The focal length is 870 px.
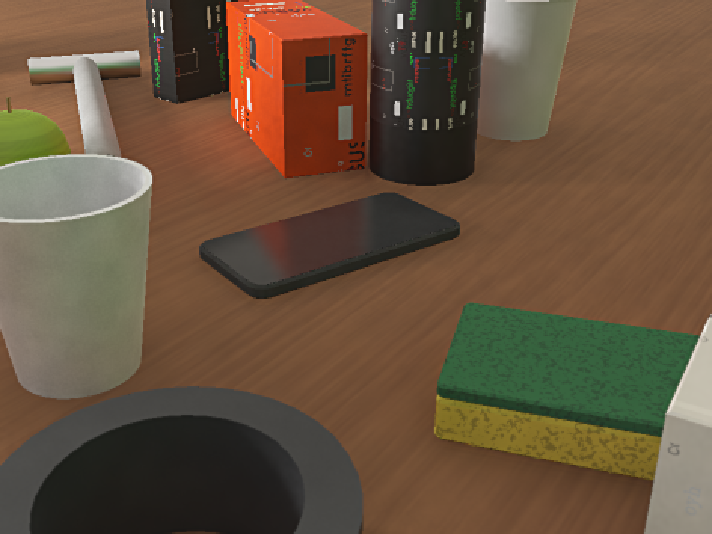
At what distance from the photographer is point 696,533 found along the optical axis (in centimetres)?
24.8

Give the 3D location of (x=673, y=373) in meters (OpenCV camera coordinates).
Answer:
(0.122, 0.040, 0.347)

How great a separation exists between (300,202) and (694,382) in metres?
0.351

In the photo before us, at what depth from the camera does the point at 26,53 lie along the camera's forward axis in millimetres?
979

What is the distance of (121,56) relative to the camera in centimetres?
85.6

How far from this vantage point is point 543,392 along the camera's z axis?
0.333 m

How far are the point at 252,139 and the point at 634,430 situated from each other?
17.26 inches

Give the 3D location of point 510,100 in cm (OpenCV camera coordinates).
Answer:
(11.9, -12.9, 67.3)

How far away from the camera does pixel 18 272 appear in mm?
329

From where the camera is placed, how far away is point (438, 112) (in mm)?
577

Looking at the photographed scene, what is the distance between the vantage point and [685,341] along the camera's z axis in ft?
1.208

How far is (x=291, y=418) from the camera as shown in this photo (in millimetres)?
277

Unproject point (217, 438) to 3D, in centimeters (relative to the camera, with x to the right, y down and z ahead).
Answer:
(-4.5, 5.5, 28.0)

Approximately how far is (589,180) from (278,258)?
0.828 ft

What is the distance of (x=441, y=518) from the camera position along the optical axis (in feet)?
1.013
